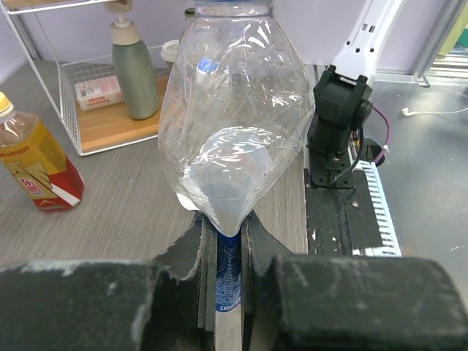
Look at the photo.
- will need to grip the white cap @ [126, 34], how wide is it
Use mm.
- Approximately 42 mm.
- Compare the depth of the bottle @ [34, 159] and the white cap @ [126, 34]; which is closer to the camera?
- The bottle sits closer.
